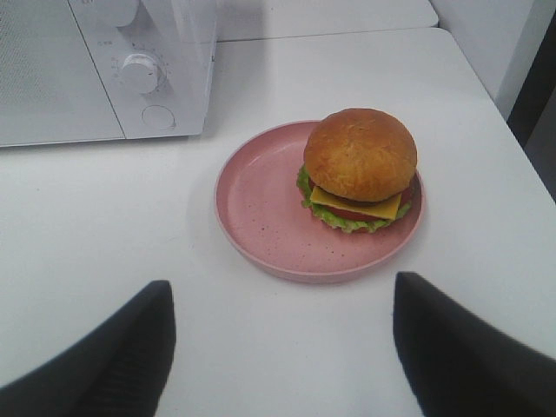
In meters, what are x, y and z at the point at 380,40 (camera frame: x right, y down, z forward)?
(0.156, -0.235, 0.671)

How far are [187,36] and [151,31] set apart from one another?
0.04 metres

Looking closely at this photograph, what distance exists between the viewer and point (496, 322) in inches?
14.80

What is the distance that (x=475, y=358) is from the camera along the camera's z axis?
0.08m

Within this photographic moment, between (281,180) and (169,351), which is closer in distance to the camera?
(169,351)

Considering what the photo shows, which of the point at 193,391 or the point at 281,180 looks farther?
the point at 281,180

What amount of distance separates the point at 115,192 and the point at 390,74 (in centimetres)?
39.9

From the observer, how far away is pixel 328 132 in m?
0.40

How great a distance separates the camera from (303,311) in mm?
390

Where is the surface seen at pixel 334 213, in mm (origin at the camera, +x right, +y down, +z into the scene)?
(53, 19, 412)

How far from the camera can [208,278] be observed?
1.360 ft

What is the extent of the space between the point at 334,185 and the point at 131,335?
1.028ft

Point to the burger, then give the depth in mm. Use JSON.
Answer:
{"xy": [358, 168], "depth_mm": 376}

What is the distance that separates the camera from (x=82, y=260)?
0.43 metres

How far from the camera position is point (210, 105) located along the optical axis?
582mm

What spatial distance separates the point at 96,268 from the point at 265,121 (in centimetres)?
26.5

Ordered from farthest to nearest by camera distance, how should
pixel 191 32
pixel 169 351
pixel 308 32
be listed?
pixel 308 32 → pixel 191 32 → pixel 169 351

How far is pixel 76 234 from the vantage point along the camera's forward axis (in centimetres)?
45.2
